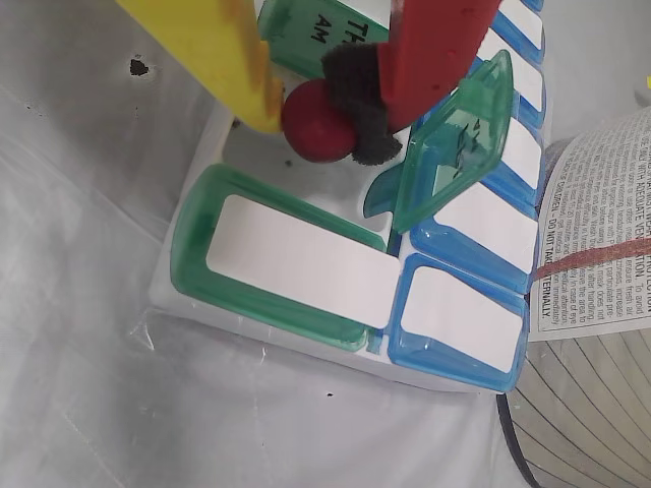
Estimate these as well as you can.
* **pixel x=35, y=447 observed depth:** 10.1 centimeters
